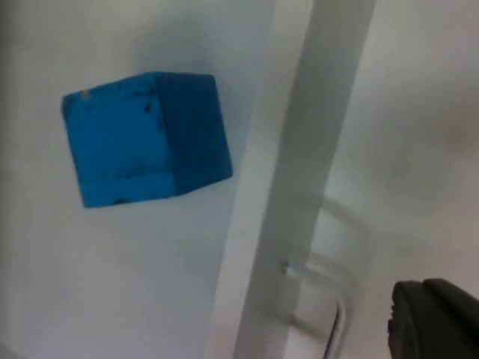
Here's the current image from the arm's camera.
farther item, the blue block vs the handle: The handle.
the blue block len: 71 millimetres.
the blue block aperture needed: 50 millimetres.
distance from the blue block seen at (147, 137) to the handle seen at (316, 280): 101 millimetres.
